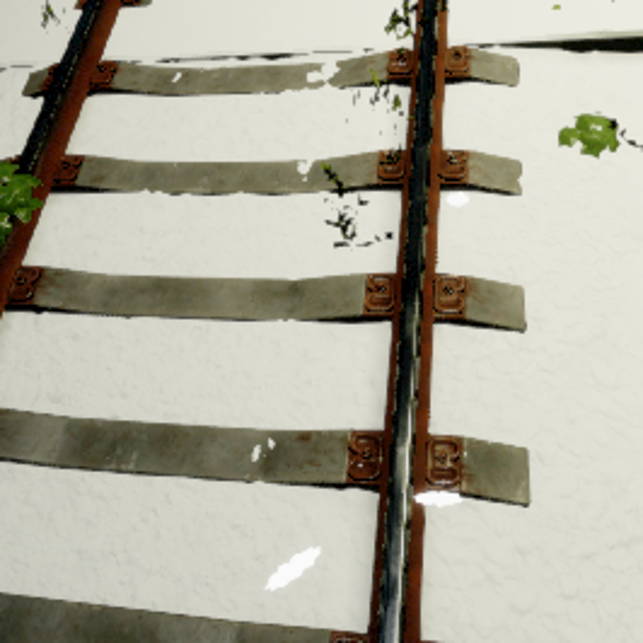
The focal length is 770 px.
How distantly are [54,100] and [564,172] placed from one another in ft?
9.14

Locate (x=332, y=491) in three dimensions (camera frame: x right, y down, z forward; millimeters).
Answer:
(36, 682, 3160)

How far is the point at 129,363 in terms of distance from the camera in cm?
360

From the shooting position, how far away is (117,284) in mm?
3830

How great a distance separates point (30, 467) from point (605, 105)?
340 centimetres

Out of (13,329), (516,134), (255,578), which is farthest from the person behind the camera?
(516,134)

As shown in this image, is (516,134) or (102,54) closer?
(516,134)

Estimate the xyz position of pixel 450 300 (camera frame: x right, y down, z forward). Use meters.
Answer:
(0.56, -0.10, 3.42)

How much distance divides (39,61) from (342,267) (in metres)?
2.60

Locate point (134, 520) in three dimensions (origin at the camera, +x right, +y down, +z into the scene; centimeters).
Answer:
(-78, 82, 321)

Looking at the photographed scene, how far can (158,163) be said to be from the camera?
4.22 metres

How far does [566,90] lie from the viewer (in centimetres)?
419

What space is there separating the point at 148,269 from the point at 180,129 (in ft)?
3.16

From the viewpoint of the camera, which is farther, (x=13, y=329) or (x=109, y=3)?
(x=109, y=3)

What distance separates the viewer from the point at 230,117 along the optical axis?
4.33 metres

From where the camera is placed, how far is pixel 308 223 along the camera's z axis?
387 cm

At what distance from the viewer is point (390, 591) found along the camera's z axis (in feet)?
8.83

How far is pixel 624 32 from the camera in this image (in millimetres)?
4395

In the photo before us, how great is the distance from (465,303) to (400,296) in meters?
0.29

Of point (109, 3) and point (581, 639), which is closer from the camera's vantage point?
point (581, 639)

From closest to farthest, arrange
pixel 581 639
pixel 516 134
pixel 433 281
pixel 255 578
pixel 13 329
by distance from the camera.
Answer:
pixel 581 639
pixel 255 578
pixel 433 281
pixel 13 329
pixel 516 134

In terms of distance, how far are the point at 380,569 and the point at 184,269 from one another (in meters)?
1.77

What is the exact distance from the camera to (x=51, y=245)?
4024 mm
